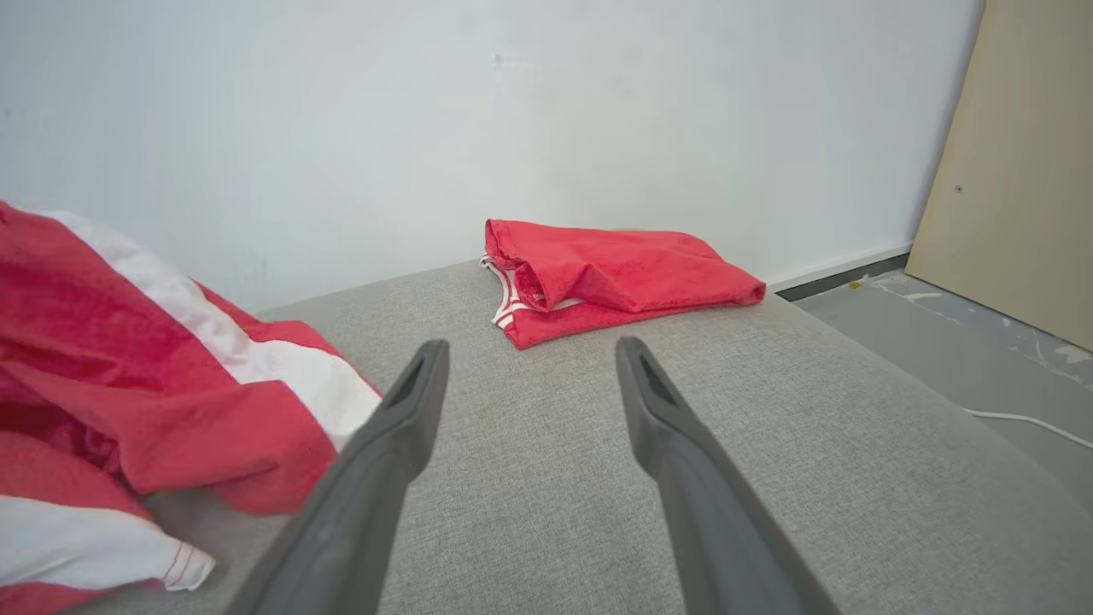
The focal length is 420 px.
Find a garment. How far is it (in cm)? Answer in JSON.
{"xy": [590, 278], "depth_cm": 30.6}
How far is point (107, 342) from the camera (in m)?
0.231
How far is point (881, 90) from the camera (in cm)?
74.7
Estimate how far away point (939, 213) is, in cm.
88.6
